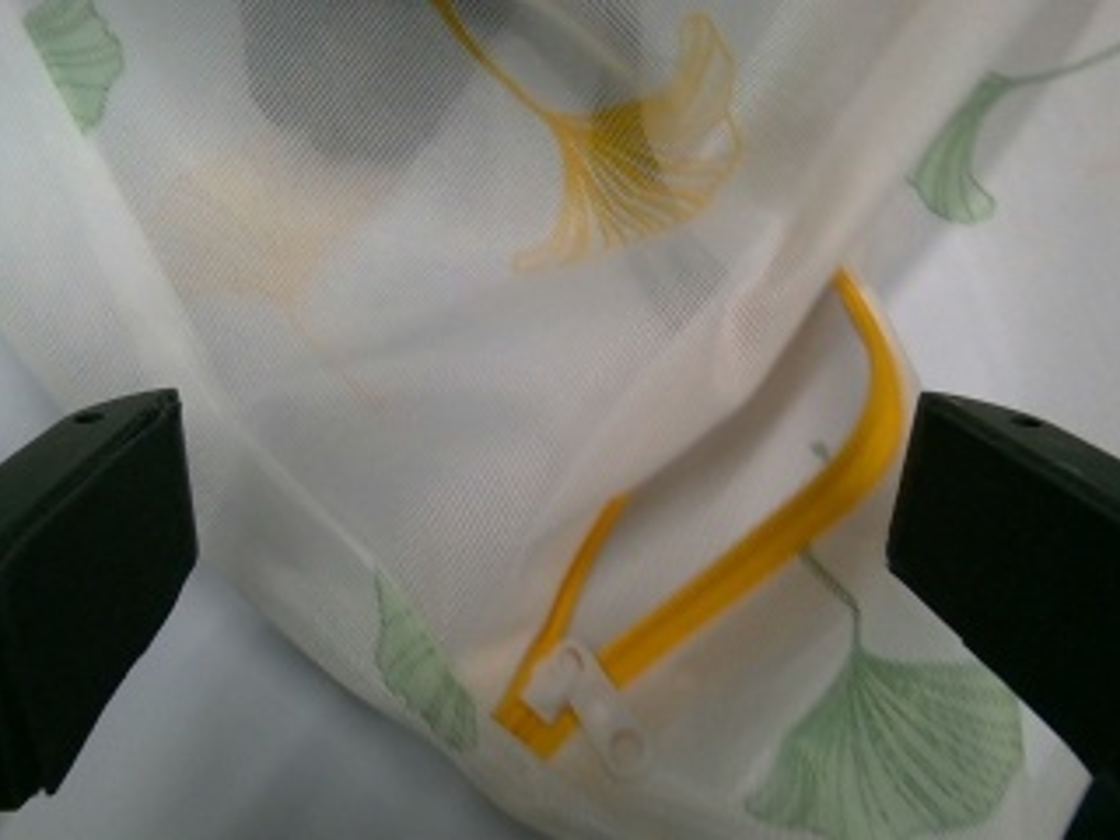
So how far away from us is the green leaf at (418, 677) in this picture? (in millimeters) 100 mm
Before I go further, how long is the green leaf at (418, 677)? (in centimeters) 2.1 cm
